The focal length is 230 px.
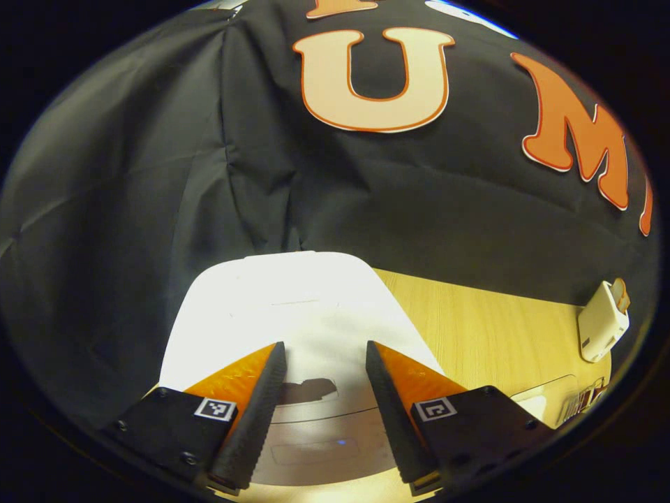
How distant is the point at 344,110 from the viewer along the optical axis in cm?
20.4

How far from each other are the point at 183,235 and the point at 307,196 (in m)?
0.254

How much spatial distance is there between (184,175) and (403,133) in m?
0.375

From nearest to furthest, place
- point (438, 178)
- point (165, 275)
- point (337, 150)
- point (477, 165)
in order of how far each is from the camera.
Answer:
point (477, 165), point (438, 178), point (337, 150), point (165, 275)

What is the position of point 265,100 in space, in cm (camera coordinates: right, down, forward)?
(-10.5, -27.2, 26.5)

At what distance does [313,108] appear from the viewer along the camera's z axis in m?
0.219

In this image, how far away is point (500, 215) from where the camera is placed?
18.2cm

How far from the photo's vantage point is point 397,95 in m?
0.169

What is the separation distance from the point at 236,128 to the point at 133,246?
0.300 meters

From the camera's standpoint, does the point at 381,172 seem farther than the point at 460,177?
Yes

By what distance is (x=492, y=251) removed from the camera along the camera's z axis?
208 mm

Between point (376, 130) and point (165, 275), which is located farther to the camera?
point (165, 275)

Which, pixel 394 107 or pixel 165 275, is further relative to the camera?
pixel 165 275

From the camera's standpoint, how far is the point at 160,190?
0.295 meters

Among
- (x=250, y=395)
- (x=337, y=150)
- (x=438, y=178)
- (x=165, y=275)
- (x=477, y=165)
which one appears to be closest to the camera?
(x=250, y=395)

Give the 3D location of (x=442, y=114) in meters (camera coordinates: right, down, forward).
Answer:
(0.107, -0.151, 0.160)

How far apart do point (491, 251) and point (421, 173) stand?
12.6cm

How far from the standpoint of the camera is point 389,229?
0.269 meters

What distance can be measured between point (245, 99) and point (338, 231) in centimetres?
30.0

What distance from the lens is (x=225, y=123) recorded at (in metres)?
0.300

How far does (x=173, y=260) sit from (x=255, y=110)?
1.128 feet

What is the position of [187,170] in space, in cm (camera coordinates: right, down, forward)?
(-27.4, -17.4, 32.7)

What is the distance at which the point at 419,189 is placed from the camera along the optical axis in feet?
0.717
